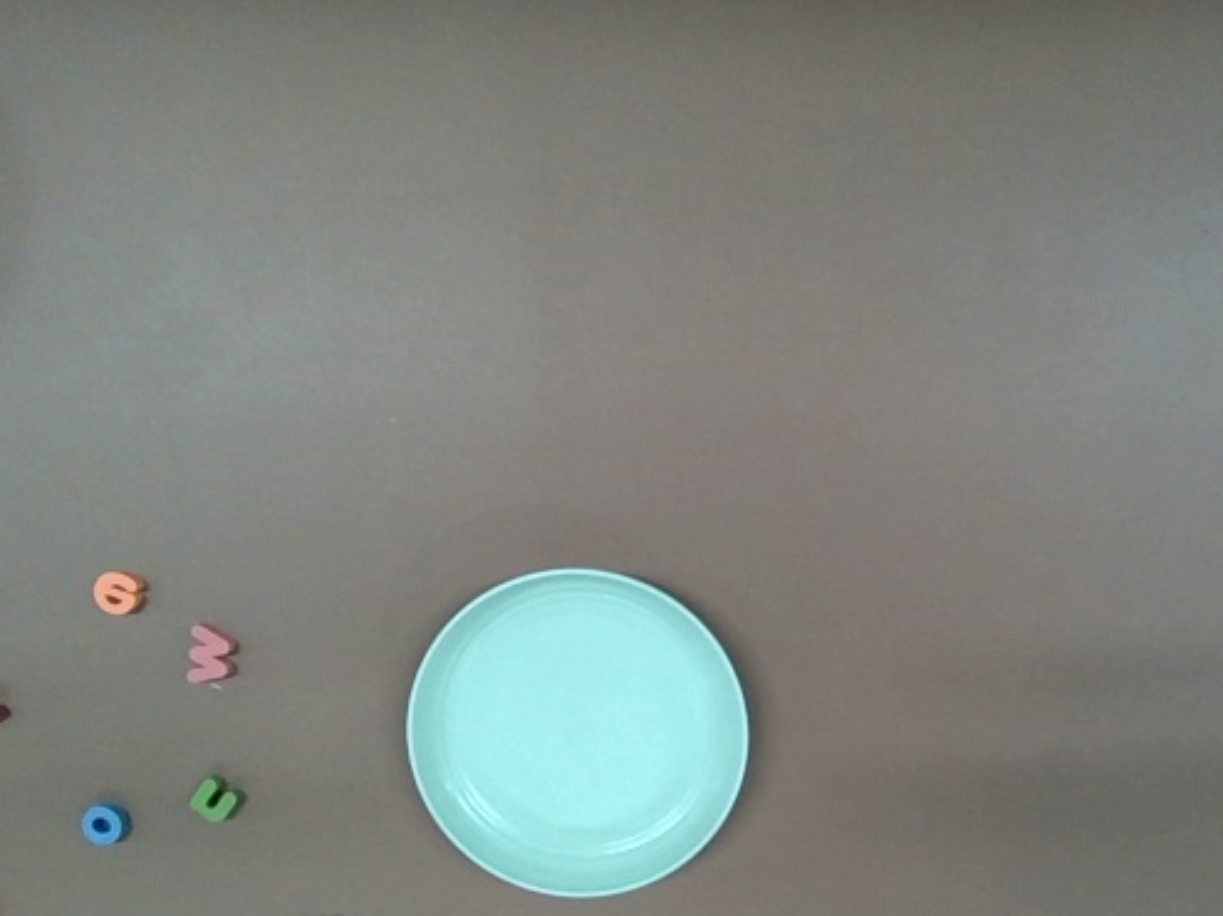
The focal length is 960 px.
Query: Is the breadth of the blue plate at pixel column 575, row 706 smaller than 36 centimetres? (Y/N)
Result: Y
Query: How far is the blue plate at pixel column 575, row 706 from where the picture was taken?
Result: 574 millimetres
